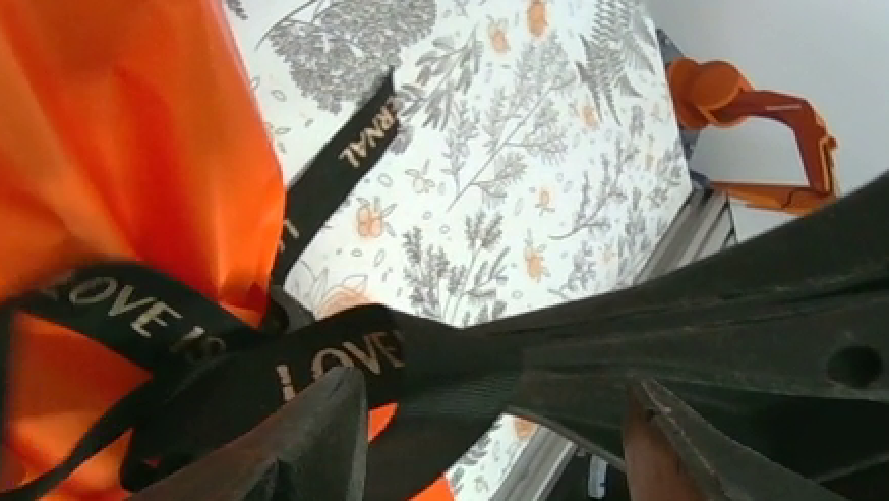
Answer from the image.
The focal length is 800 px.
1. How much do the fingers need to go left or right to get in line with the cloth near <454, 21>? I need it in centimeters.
My estimate is 2.2 cm left.
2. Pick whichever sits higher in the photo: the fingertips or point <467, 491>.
The fingertips are higher in the photo.
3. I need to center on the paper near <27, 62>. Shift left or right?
That's left.
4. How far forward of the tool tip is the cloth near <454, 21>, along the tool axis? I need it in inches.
The cloth near <454, 21>: 11.4 in.
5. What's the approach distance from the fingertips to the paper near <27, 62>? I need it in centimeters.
About 6.7 cm.
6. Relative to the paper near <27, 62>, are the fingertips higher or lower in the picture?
The fingertips are lower in the picture.
